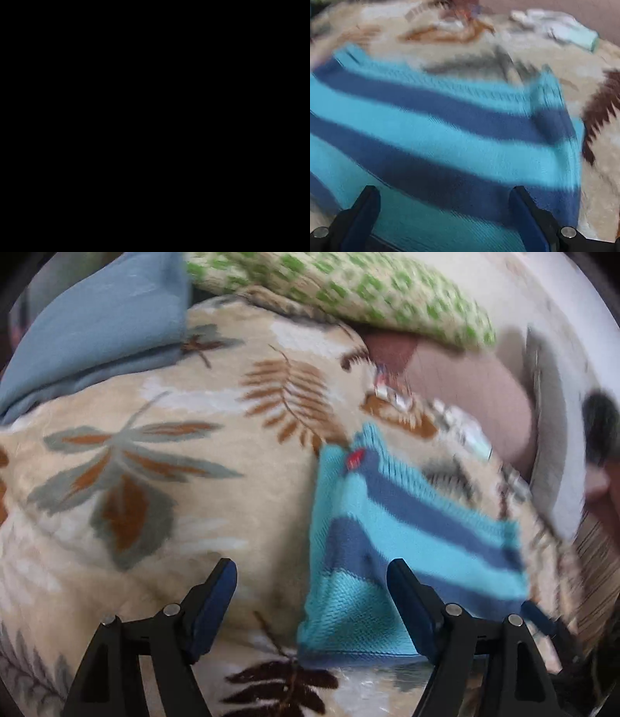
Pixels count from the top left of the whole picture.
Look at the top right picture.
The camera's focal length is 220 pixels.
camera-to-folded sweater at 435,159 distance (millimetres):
155
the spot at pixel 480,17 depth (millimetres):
396
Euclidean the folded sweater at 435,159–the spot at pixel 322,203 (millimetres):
94
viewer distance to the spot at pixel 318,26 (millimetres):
393
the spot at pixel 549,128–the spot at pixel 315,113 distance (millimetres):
215
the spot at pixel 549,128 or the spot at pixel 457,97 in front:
spot at pixel 549,128
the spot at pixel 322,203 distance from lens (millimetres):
130
